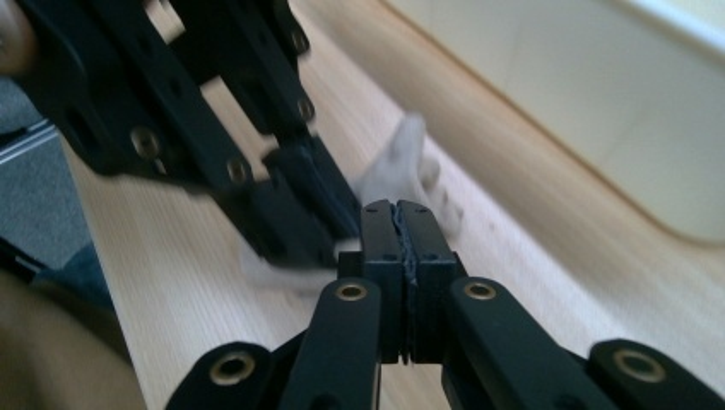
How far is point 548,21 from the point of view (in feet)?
0.454

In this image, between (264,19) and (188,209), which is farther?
(188,209)

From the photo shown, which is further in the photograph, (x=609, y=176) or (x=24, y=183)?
(x=24, y=183)

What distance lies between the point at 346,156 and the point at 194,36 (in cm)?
9.8

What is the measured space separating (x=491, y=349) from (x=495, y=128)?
0.517 feet

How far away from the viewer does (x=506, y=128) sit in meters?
0.188

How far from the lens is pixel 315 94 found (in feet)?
0.697

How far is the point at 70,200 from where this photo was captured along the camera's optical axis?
101.9 centimetres

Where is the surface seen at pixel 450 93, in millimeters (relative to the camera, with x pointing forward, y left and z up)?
(202, -48, 61)

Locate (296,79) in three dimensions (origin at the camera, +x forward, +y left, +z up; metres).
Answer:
(0.113, 0.020, 0.038)

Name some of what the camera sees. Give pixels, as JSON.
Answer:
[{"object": "sock", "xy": [397, 171]}]

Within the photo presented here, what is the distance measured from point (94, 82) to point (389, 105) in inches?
5.80

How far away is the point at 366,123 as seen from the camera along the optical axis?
0.654ft

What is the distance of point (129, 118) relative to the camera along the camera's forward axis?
0.083m

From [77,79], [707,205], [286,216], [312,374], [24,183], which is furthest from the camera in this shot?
[24,183]

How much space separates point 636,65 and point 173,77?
13.9 cm

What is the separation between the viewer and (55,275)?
0.264 m

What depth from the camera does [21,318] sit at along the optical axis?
0.194 metres
